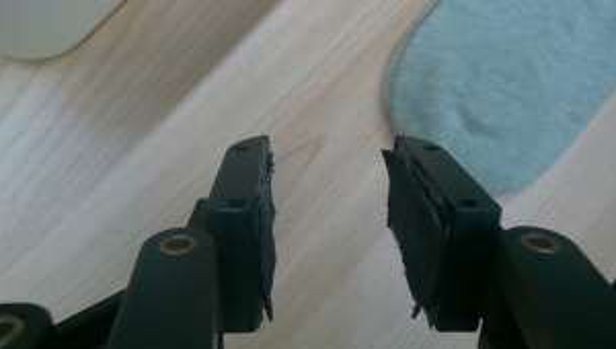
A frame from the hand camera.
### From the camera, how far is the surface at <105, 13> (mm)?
The depth is 163 millimetres.

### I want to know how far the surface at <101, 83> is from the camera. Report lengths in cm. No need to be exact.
Somewhere near 17 centimetres.

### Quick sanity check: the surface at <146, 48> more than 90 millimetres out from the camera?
yes

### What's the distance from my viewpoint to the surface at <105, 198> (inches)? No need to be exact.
6 inches from the camera.

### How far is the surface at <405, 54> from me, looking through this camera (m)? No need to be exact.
It's about 0.17 metres away.

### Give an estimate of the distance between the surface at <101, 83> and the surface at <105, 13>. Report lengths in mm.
My estimate is 25 millimetres.

